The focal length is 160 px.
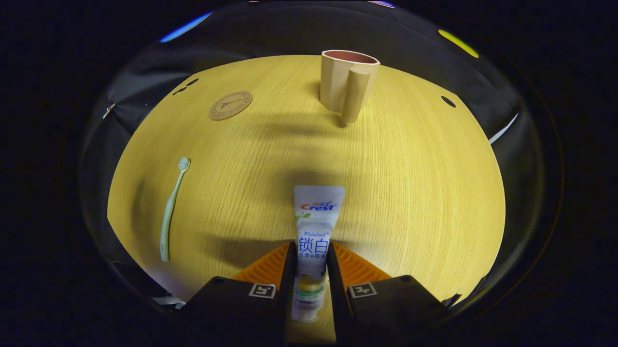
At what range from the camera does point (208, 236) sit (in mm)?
144

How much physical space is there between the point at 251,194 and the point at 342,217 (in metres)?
0.10

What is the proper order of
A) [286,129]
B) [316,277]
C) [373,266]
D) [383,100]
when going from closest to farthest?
[373,266], [316,277], [286,129], [383,100]

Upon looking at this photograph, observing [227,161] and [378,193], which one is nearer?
[378,193]

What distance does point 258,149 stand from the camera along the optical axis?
0.627ft

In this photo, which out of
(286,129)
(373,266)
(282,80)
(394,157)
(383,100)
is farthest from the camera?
(282,80)

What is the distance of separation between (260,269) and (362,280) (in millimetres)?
71

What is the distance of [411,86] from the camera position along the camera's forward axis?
0.27 m

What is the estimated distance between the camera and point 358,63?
130mm

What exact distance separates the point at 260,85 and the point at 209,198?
0.895ft

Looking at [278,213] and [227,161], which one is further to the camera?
[227,161]

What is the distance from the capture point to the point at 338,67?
0.14 meters

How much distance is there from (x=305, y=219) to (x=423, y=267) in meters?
0.17

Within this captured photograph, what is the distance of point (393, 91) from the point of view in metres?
0.25

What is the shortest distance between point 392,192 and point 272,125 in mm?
189

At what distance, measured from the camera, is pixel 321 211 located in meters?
0.14

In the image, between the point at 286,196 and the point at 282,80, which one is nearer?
the point at 286,196

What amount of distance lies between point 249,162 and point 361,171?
0.14 metres

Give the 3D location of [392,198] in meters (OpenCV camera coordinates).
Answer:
(0.095, 0.027, 0.159)

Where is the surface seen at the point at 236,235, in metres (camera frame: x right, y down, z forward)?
(-0.081, 0.072, 0.146)

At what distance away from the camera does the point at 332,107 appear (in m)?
0.21

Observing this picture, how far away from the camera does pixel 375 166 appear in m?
0.18

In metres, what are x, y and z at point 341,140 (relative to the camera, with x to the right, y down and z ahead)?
(0.041, -0.054, 0.193)
